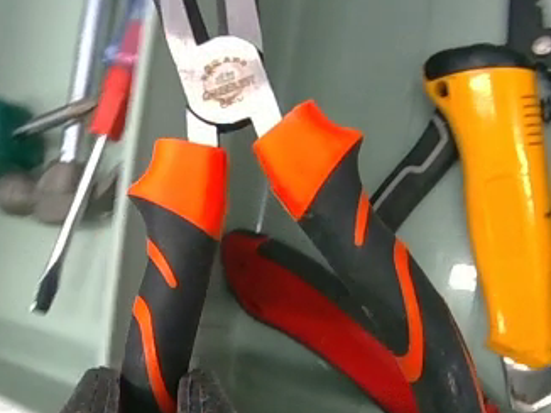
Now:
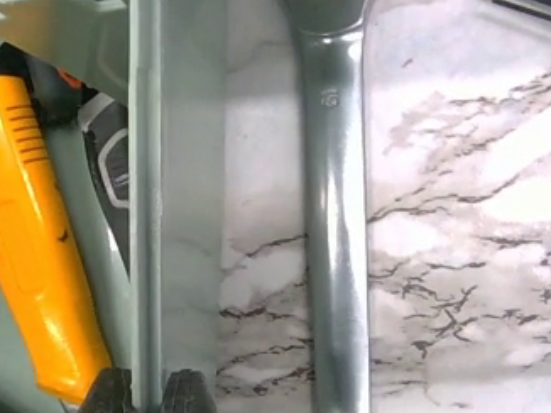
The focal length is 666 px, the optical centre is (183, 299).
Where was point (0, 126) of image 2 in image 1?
[513, 111]
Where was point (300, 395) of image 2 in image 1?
out of view
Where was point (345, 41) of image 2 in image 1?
out of view
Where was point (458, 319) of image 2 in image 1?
out of view
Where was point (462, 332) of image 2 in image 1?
out of view
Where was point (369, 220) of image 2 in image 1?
out of view
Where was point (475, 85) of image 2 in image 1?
out of view
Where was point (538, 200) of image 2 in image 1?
out of view
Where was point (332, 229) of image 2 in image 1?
out of view
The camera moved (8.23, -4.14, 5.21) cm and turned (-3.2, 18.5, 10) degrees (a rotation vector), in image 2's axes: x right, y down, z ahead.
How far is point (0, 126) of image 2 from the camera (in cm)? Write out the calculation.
Match in image 1: (513, 111)
Lens distortion: small
Corrected for the turn = (513, 111) rotated by (3.2, -18.5, -10) degrees = (243, 56)
Disparity in x = 243 - 0 = 243 px
Pixels from centre = 243 - 183 = 60 px
Depth = (focal length * move right - pixels from centre * move ahead) / disparity = (666 * 8.23 - 60 * 5.21) / 243 = (5481.18 - 312.6) / 243 = 5168.58 / 243 = 21.3 cm
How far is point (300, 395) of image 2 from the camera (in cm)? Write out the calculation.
Match in image 1: out of view, so can't triangulate
Estimated depth ≈ 22.2 cm
